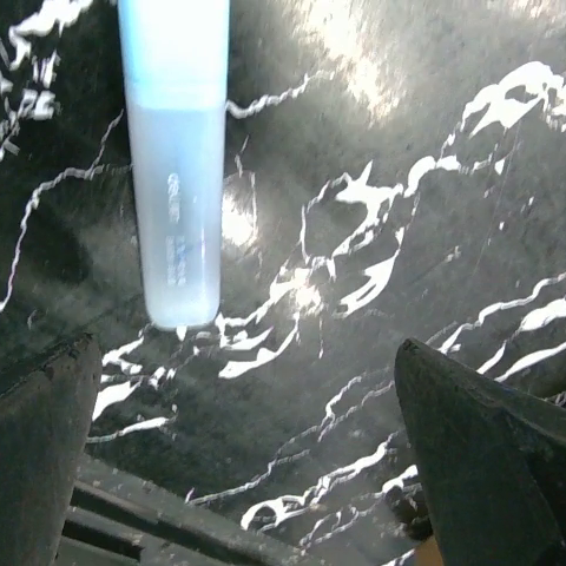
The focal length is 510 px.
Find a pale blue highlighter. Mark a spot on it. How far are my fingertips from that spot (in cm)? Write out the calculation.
Where the fingertips would meet: pixel (245, 348), depth: about 14.9 cm
Pale blue highlighter: pixel (173, 30), depth: about 10.7 cm
Ahead = object depth - fingertip depth = 10.7 - 14.9 = -4.2 cm
Right of the fingertips: about -1.4 cm
Down from the fingertips: about -7.2 cm
Straight-line distance = sqrt(ahead^2 + right^2 + down^2) = sqrt((-4.2)^2 + (-1.4)^2 + (-7.2)^2) = 8.5 cm
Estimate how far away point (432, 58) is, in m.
0.14
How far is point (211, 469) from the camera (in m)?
0.24
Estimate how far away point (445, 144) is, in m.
0.16
